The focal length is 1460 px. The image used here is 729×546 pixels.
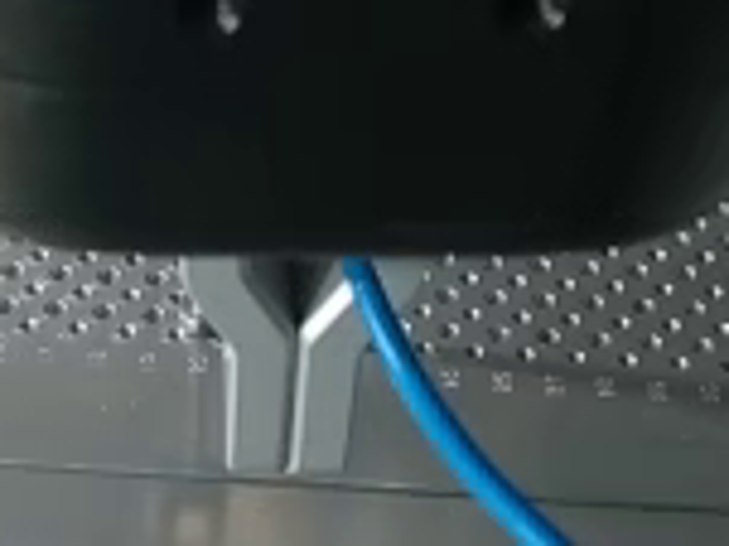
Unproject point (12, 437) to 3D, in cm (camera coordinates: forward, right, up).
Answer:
(53.7, -13.2, -6.1)

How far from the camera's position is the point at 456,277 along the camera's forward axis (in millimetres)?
621

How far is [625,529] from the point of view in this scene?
541 mm

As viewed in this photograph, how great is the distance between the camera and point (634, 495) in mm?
554

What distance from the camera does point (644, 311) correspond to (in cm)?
62.0

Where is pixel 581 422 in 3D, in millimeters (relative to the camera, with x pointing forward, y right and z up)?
(575, 82, -58)

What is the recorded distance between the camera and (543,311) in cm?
61.3

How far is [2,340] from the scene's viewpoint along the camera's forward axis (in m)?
0.570

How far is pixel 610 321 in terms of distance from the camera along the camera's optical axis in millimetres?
615

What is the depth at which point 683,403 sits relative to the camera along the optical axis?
1.926ft

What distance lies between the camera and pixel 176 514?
0.522 meters
